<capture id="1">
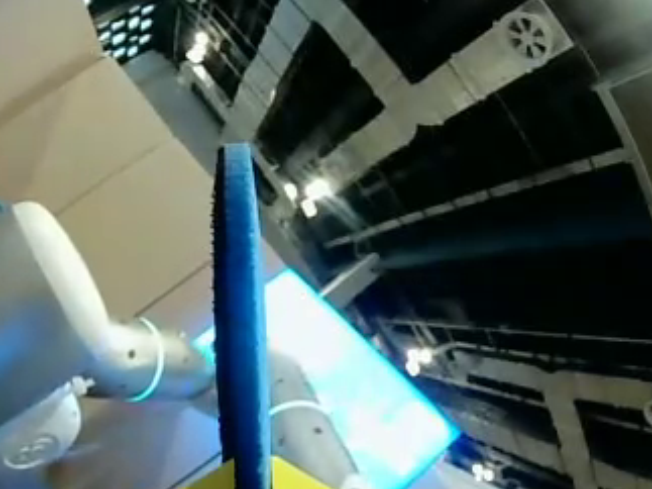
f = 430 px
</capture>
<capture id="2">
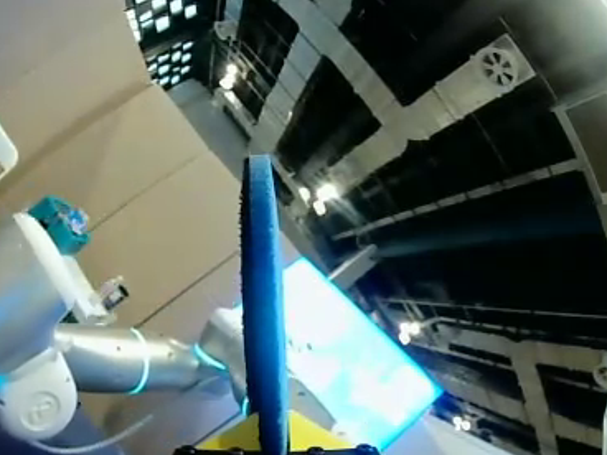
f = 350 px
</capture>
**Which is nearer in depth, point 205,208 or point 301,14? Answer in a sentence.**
Of point 205,208 and point 301,14, the shallower in depth is point 205,208.

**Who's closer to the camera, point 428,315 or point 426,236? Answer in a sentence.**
Looking at point 428,315 and point 426,236, the camera sits closer to point 426,236.

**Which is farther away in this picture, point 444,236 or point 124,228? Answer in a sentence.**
Comparing point 444,236 with point 124,228, the object at greater depth is point 444,236.

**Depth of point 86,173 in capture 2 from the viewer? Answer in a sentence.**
Point 86,173 in capture 2 lies at roughly 2.17 m from the camera.

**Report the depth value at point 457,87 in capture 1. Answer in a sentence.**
In camera coordinates, point 457,87 in capture 1 has a depth of 4.70 m.

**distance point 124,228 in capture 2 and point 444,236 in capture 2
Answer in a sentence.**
The direct distance between point 124,228 in capture 2 and point 444,236 in capture 2 works out to 5.13 m.

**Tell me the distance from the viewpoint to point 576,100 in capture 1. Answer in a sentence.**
Along the camera's viewing axis, point 576,100 in capture 1 is 3.63 m out.

